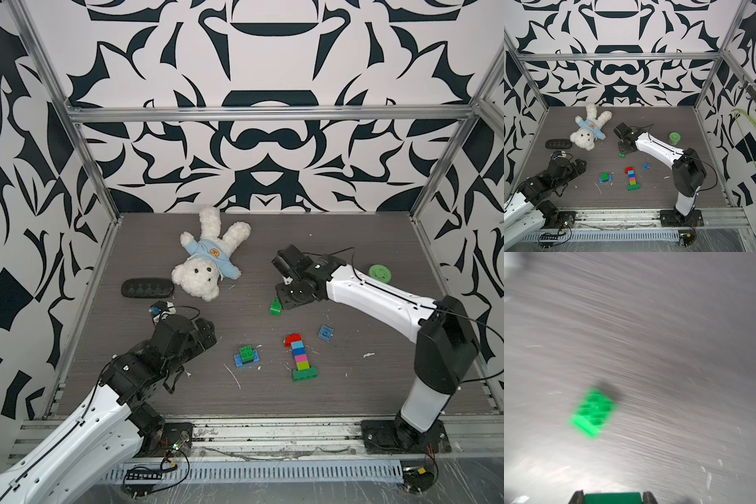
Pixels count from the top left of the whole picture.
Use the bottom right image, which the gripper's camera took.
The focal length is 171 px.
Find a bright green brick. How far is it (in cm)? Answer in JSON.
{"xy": [592, 412], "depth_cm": 17.7}
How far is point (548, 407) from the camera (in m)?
0.20
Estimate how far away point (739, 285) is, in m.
0.19
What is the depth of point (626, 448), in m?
0.20
